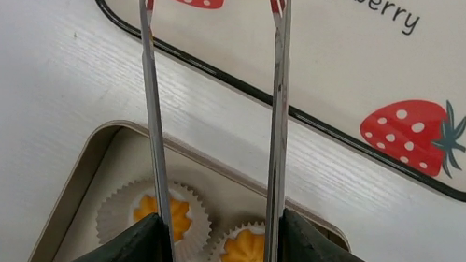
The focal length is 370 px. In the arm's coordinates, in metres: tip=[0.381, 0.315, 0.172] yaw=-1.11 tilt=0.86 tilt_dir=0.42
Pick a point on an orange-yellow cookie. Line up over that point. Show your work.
Orange-yellow cookie: at (245, 256)
Going straight down, the gripper lands at: (220, 194)
Error right in the picture ~ 0.018 m
Error up in the picture ~ -0.047 m
Picture right, in the arm's axes = (cos(yaw), sin(yaw)) = (cos(-1.11), sin(-1.11)) = (0.445, -0.896)
Picture up, in the arm's axes = (-sin(yaw), cos(yaw)) = (0.896, 0.445)
Move = error right * picture right + error up * picture up = 0.018 * (0.445, -0.896) + (-0.047) * (0.896, 0.445) = (-0.034, -0.037) m
Target = tip + move = (0.381, 0.315) + (-0.034, -0.037) = (0.347, 0.278) m
Distance to move = sqrt((-0.034)**2 + (-0.037)**2) = 0.050 m
Already lined up (within 0.02 m)? 0.050 >= 0.02, so no
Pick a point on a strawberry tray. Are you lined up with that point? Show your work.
Strawberry tray: at (355, 57)
Going straight down, the gripper lands at: (220, 194)
Error right in the picture ~ 0.102 m
Error up in the picture ~ 0.101 m
Picture right, in the arm's axes = (cos(yaw), sin(yaw)) = (cos(-1.11), sin(-1.11)) = (0.445, -0.896)
Picture up, in the arm's axes = (-sin(yaw), cos(yaw)) = (0.896, 0.445)
Move = error right * picture right + error up * picture up = 0.102 * (0.445, -0.896) + 0.101 * (0.896, 0.445) = (0.136, -0.046) m
Target = tip + move = (0.381, 0.315) + (0.136, -0.046) = (0.517, 0.269) m
Distance to move = sqrt(0.136**2 + (-0.046)**2) = 0.144 m
Lined up (within 0.02 m)? 0.144 >= 0.02, so no
